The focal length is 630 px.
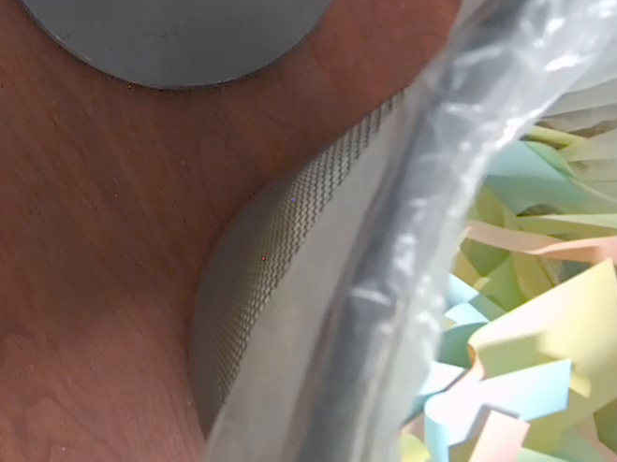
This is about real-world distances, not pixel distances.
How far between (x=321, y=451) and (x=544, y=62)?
5.5 centimetres

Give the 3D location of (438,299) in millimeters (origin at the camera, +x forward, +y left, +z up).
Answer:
(81, -16, -8)

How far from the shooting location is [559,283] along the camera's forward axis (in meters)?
0.233

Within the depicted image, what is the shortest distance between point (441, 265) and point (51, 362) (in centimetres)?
26.6

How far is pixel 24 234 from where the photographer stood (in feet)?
0.967

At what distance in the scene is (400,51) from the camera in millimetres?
360

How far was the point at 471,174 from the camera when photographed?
82 millimetres

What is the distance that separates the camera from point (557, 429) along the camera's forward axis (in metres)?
0.238

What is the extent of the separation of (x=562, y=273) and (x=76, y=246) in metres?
0.216

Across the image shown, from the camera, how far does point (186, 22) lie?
31.2 cm

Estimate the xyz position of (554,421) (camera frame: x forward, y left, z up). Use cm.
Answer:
(23.7, -8.4, -6.1)

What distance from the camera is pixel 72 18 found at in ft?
0.964

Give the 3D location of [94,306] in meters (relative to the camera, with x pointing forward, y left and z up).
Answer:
(0.306, 0.107, -0.034)

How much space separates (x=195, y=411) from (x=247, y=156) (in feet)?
0.408

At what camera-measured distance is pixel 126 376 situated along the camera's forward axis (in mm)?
311

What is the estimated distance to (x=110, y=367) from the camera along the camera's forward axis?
0.309m
